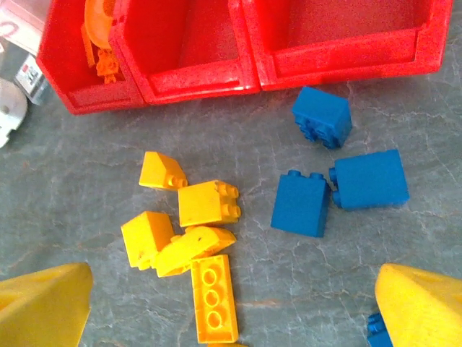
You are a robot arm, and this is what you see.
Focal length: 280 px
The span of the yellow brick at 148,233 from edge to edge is 0.043 meters.
